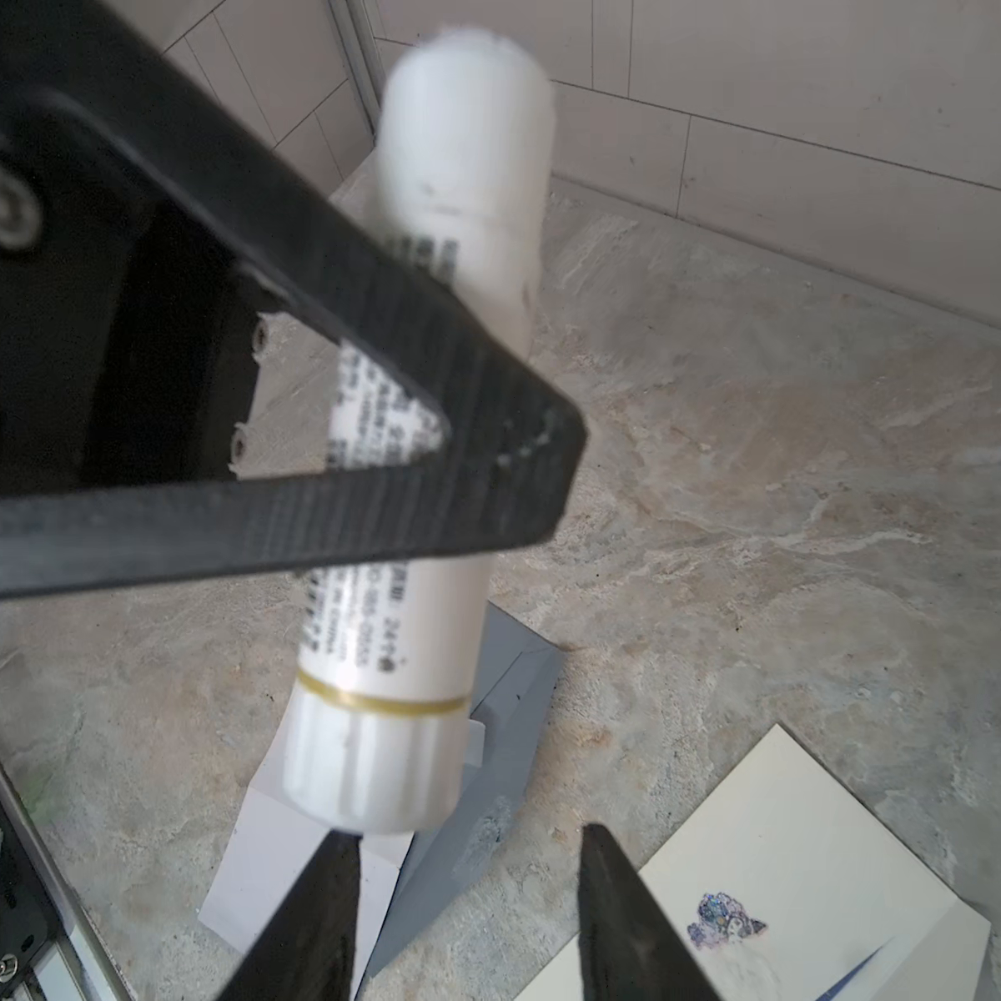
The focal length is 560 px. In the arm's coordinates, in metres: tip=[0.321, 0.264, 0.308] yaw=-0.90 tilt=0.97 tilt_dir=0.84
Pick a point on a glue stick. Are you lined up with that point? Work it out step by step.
Glue stick: at (402, 624)
Going straight down, the gripper lands at: (448, 861)
Gap right in the image ≈ 0.005 m (as if seen from straight overhead; perspective puts the point's pixel left of the landing spot)
Gap up in the image ≈ 0.024 m
Image right, in the arm's axes = (cos(yaw), sin(yaw)) = (cos(-0.90), sin(-0.90)) = (0.622, -0.783)
Image up, in the arm's axes = (-sin(yaw), cos(yaw)) = (0.783, 0.622)
Move = gap right × image right + gap up × image up = 0.005 × (0.622, -0.783) + 0.024 × (0.783, 0.622) = (0.022, 0.011) m
New position = tip + move = (0.321, 0.264) + (0.022, 0.011) = (0.343, 0.275) m
Length of the move = √(0.022² + 0.011²) = 0.025 m
Lined up (within 0.02 m)? 0.025 ≥ 0.02, so no
